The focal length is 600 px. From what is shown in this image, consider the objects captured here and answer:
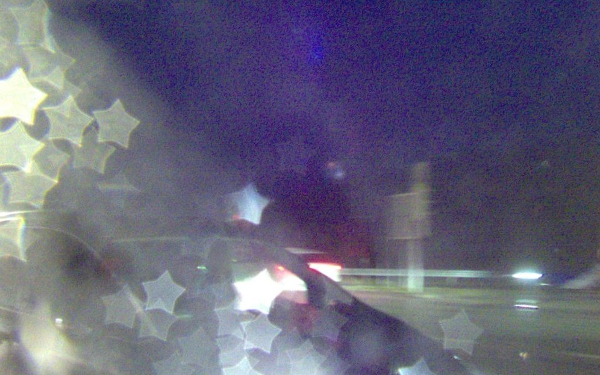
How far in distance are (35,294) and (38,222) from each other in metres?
1.55

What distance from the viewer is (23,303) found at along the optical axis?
4516mm

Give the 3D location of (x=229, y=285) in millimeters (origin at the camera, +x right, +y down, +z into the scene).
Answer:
(-548, 736, 4559)

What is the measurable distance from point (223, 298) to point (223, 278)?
0.15 m

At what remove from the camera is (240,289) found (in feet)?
15.0

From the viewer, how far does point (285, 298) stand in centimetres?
433

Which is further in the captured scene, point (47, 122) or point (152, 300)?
point (152, 300)

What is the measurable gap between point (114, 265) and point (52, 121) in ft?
7.08

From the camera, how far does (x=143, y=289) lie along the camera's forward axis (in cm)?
491

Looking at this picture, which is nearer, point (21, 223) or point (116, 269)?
point (21, 223)

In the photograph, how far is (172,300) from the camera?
4.33 metres

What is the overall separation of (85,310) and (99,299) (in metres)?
0.25

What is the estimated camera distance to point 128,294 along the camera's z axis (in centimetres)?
493

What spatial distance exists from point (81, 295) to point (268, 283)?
220cm

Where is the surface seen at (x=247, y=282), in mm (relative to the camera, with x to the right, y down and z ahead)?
(-403, 694, 4462)

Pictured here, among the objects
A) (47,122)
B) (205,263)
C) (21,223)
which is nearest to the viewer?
(47,122)

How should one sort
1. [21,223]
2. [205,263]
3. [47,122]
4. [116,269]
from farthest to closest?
1. [116,269]
2. [205,263]
3. [21,223]
4. [47,122]

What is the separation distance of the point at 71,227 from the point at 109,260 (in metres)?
0.88

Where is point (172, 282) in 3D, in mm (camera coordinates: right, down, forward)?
(-985, 714, 4564)

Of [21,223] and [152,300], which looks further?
[152,300]

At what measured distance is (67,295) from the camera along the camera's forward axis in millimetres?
5644

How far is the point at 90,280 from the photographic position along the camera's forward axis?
5.86m

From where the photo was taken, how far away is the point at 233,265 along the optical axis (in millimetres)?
4528
